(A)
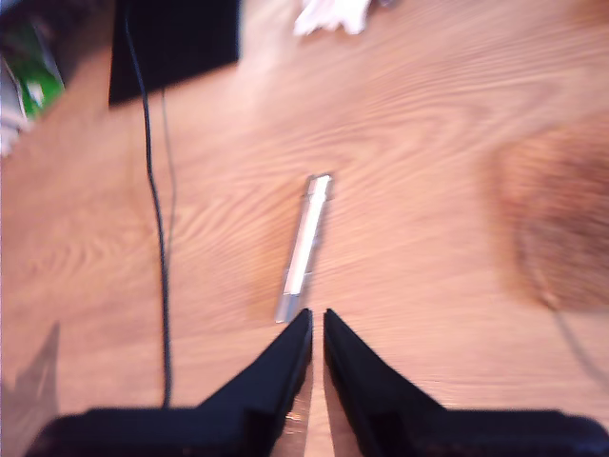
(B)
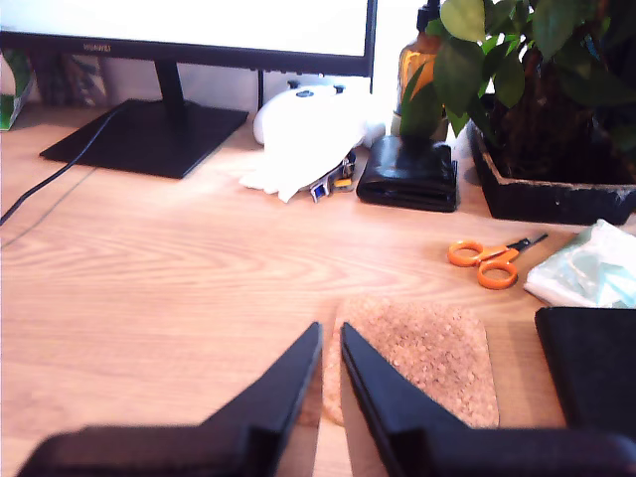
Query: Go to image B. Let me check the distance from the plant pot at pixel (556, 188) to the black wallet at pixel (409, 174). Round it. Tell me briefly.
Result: approx 13cm
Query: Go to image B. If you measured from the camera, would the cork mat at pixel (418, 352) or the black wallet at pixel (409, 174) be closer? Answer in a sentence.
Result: The cork mat sits closer.
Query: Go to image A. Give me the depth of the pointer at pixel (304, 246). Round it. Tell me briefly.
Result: Looks like 31cm.
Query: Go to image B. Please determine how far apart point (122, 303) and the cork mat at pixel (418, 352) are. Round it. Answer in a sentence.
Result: I get 21cm.
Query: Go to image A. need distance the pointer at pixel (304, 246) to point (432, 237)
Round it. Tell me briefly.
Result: Looks like 9cm.
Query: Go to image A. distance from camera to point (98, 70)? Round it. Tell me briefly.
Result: Looks like 52cm.
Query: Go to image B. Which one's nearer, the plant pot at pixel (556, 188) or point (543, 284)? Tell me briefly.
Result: Point (543, 284), it seems.
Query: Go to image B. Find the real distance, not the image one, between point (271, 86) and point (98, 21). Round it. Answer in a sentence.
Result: It's about 23cm.
